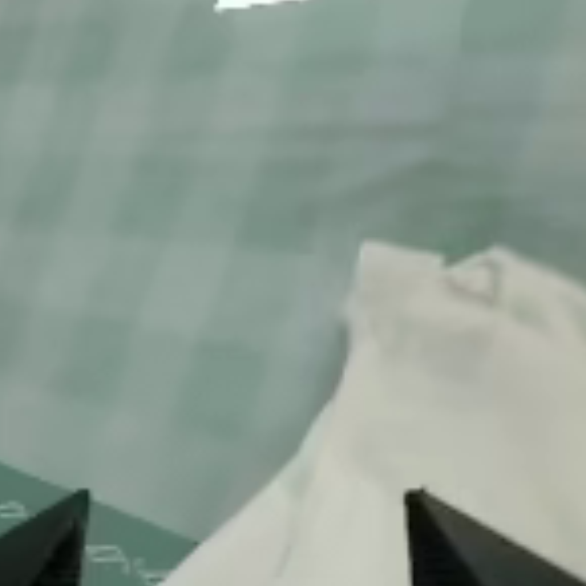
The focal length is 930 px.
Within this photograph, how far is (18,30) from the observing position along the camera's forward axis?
520 millimetres

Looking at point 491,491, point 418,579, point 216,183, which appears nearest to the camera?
point 418,579

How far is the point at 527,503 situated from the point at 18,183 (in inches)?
12.39

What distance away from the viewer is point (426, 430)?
0.31 meters

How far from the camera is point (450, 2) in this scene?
0.34 meters

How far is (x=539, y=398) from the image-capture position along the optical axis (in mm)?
288

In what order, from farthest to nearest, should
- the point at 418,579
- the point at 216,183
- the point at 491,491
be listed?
1. the point at 216,183
2. the point at 491,491
3. the point at 418,579

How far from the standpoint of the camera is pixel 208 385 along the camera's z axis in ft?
1.20

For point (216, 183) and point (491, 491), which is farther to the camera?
point (216, 183)

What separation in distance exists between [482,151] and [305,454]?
12.1 centimetres

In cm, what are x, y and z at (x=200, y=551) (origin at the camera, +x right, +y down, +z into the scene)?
(-3.4, 9.5, 33.5)

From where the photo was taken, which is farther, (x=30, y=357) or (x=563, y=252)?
(x=30, y=357)

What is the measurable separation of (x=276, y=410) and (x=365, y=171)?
94 millimetres

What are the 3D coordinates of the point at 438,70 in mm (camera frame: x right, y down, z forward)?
(52, -79, 339)

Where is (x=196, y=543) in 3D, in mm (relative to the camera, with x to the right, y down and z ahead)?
(-37, 96, 347)

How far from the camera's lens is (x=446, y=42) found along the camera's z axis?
340 mm

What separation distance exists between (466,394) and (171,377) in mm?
130

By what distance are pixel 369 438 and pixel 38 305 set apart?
199 mm

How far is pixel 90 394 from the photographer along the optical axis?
0.40m

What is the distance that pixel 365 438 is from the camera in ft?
1.04

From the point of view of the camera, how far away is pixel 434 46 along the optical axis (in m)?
0.34

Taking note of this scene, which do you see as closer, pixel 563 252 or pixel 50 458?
pixel 563 252

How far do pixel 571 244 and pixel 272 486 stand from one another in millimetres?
130
